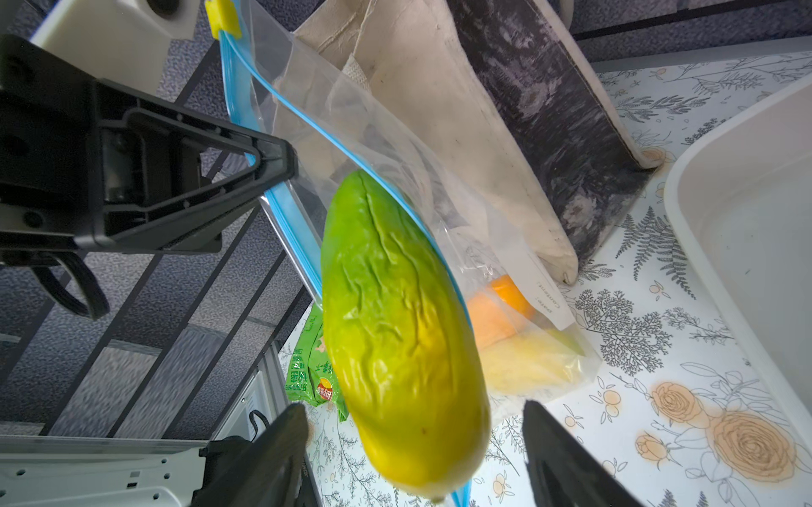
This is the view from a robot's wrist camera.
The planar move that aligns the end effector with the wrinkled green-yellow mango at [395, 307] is 1 centimetre to the left and 3 centimetres up.
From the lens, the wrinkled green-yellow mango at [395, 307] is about 10 centimetres away.
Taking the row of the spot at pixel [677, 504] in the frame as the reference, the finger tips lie above it.
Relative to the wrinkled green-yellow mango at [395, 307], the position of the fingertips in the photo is lower.
